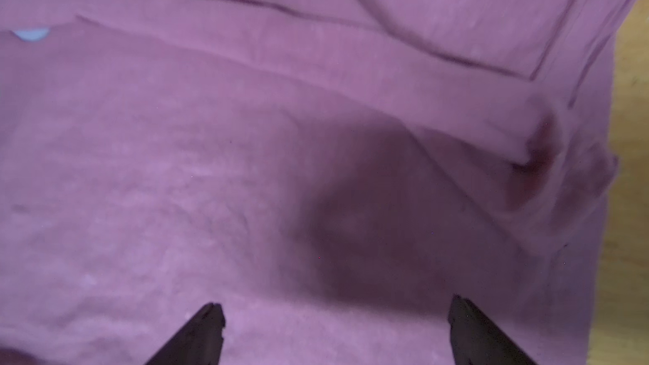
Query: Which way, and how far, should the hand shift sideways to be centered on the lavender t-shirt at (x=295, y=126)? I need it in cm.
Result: left 1.7
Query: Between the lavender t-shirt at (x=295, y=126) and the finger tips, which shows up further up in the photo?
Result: the lavender t-shirt at (x=295, y=126)
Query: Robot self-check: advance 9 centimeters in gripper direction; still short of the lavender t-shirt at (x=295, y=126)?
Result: no
